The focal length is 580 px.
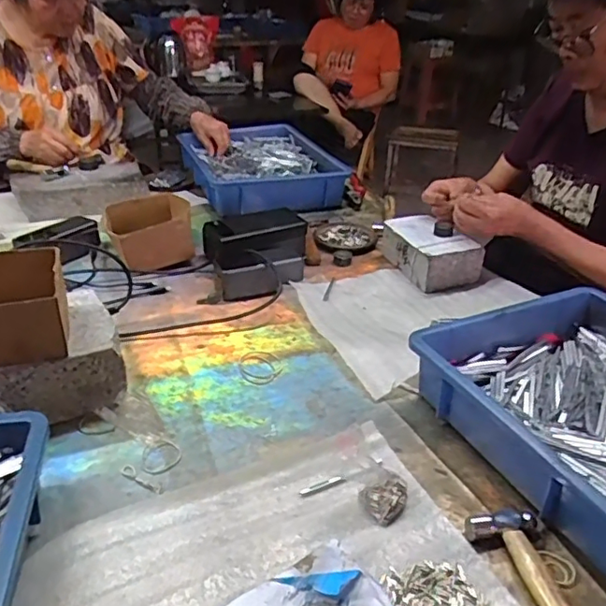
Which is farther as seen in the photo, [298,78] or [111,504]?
[298,78]

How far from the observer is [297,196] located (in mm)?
1092

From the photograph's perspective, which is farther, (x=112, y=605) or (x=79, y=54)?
(x=79, y=54)

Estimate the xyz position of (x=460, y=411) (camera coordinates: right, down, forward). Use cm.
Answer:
(16.2, 11.2, 59.3)

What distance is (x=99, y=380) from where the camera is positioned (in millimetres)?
603

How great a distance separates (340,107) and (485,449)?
1.815 metres

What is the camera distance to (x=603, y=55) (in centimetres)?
76.9

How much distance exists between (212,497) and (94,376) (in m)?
0.185

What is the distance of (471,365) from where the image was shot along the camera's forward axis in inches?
26.03

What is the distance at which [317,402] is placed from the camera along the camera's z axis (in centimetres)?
64.9

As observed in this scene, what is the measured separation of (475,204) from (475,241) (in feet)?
0.191

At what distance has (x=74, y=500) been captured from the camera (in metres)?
0.525

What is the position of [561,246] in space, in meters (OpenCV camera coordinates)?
(0.374, -0.082, 0.835)

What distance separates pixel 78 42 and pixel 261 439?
1051mm

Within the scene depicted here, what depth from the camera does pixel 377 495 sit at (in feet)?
1.696

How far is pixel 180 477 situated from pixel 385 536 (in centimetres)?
19.7

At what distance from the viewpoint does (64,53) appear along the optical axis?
4.053 feet

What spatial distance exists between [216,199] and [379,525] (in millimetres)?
715

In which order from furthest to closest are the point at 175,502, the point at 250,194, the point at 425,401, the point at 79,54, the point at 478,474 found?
the point at 79,54, the point at 250,194, the point at 425,401, the point at 478,474, the point at 175,502

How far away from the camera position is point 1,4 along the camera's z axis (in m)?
1.149

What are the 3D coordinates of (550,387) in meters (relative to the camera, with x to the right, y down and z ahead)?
(0.273, 0.093, 0.636)

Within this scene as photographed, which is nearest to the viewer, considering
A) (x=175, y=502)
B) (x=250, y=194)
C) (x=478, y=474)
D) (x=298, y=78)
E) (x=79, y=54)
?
(x=175, y=502)

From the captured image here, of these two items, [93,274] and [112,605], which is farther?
[93,274]
